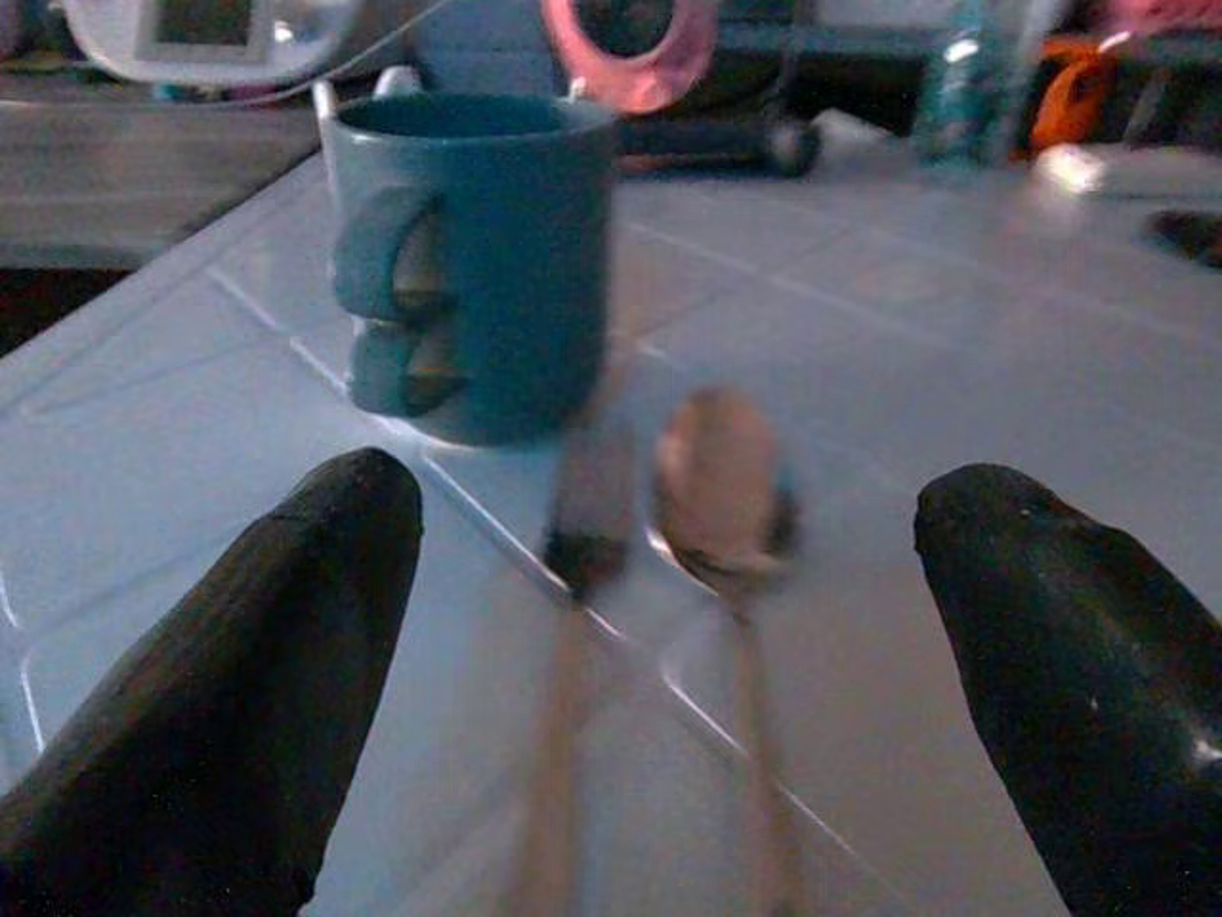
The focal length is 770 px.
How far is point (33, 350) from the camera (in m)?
0.299
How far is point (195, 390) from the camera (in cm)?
27.1
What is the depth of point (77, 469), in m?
0.230
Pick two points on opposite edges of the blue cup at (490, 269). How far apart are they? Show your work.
Physical span: about 7.4 cm
Edges: (333, 264), (606, 274)
Apparent span = sqrt((606 - 333)^2 + (274 - 264)^2) = 273 px
